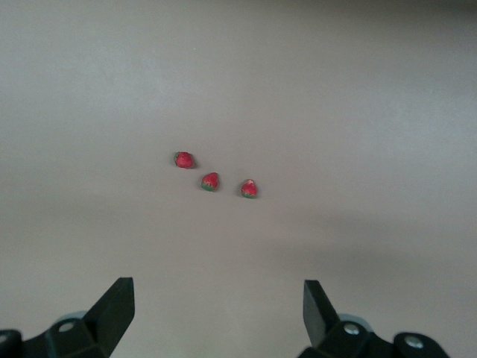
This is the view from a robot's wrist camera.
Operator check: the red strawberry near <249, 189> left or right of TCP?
right
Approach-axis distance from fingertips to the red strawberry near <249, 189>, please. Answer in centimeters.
approx. 40.4 cm
